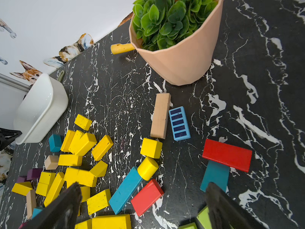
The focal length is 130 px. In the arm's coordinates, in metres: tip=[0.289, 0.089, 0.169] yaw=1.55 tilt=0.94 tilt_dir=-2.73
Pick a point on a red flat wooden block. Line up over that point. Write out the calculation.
Red flat wooden block: pixel (227, 154)
Where the gripper would land: (188, 177)
Gap right in the picture ≈ 0.063 m
Gap up in the picture ≈ 0.032 m
Picture right, in the arm's axes = (cos(yaw), sin(yaw)) = (cos(1.55), sin(1.55)) = (0.021, 1.000)
Picture up, in the arm's axes = (-sin(yaw), cos(yaw)) = (-1.000, 0.021)
Move = gap right * picture right + gap up * picture up = 0.063 * (0.021, 1.000) + 0.032 * (-1.000, 0.021) = (-0.031, 0.064) m
Goal = tip + move = (0.289, 0.089) + (-0.031, 0.064) = (0.258, 0.153) m
Length of the move = sqrt((-0.031)^2 + 0.064^2) = 0.071 m
Lined up to begin with (within 0.02 m)? 0.071 >= 0.02, so no
